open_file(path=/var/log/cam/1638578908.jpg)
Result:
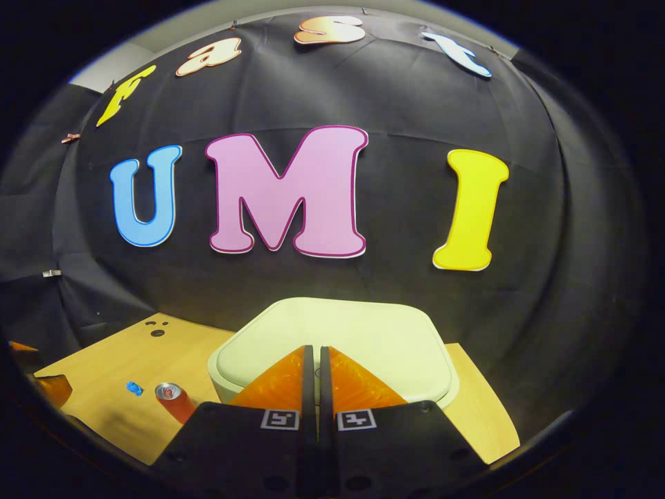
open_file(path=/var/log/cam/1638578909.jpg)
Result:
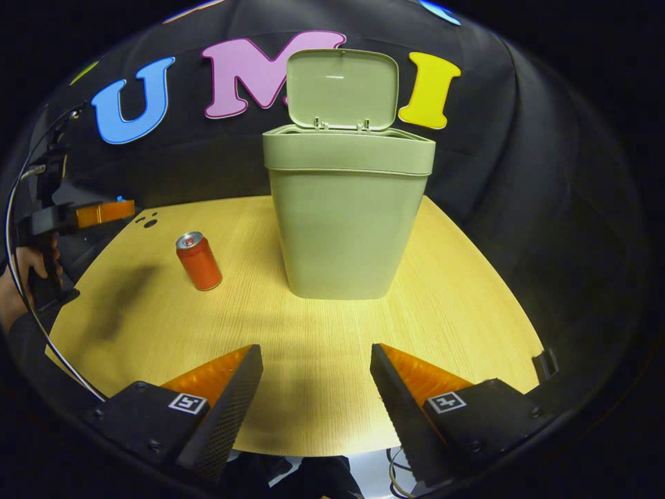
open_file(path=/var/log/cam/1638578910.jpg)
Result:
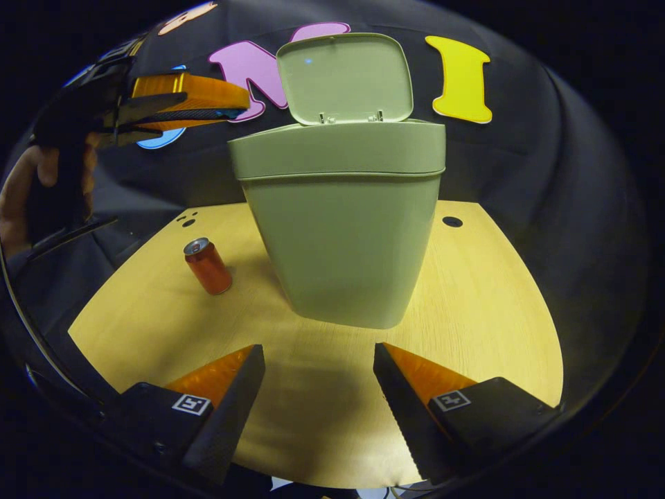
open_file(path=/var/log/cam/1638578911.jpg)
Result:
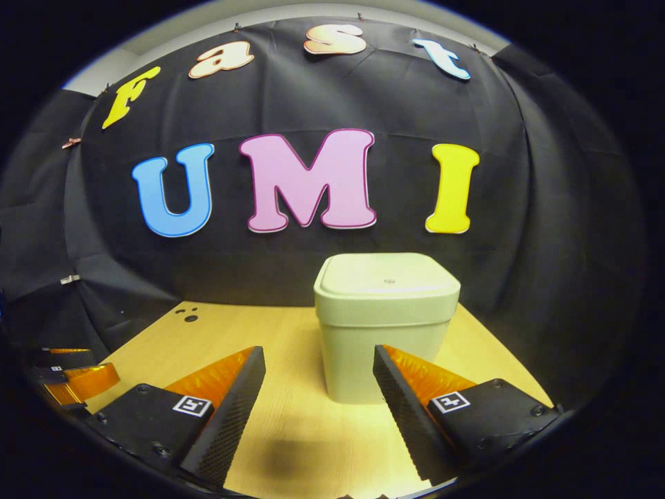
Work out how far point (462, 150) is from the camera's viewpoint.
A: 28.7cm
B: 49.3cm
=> B
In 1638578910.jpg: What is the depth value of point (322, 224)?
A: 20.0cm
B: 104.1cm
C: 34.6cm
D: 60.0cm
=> A
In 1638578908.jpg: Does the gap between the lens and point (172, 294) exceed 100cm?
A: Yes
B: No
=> B
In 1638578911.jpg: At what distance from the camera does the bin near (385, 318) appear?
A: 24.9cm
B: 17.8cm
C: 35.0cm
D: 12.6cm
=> A
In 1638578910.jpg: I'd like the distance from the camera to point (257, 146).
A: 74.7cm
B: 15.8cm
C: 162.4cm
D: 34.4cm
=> B
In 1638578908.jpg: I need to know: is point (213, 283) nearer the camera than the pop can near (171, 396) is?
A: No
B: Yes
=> A
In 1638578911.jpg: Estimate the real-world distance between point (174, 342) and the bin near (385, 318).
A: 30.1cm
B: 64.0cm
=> B
